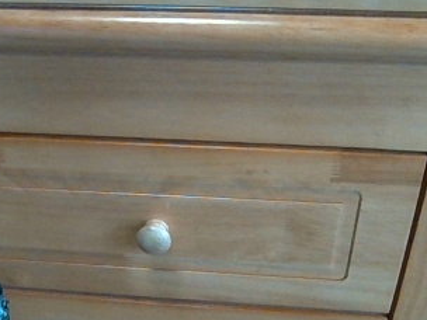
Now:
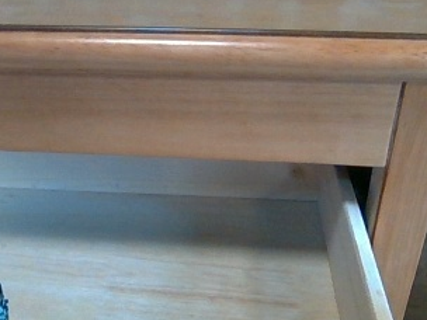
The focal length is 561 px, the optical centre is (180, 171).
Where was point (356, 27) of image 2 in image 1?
[408, 7]
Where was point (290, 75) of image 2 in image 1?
[340, 55]
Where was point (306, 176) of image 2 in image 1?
hidden
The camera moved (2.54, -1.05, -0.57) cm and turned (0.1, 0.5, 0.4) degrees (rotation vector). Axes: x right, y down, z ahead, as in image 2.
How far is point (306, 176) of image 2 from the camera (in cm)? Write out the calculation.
In image 1: hidden, so can't triangulate
Estimated depth ≈ 50.6 cm
